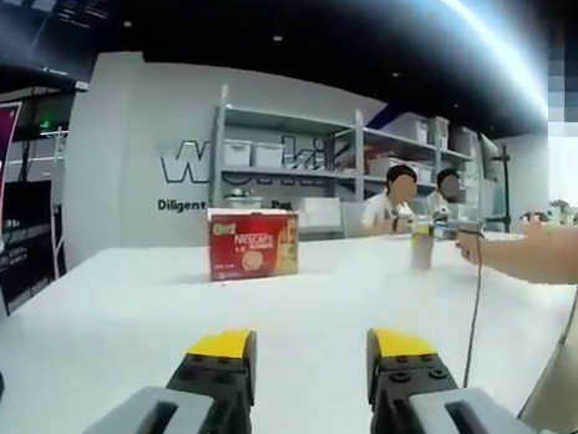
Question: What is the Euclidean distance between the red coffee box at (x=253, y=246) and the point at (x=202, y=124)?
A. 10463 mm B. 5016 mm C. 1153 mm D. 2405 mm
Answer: D

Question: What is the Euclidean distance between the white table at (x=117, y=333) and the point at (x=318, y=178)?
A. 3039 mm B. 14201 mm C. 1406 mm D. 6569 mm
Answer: A

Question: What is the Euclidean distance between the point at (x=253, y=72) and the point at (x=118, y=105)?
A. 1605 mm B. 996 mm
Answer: A

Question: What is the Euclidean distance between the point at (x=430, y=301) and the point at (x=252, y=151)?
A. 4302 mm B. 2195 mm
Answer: B

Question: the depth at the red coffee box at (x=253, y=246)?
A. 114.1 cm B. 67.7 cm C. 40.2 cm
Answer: B

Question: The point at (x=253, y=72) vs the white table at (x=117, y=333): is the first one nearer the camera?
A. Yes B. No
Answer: B

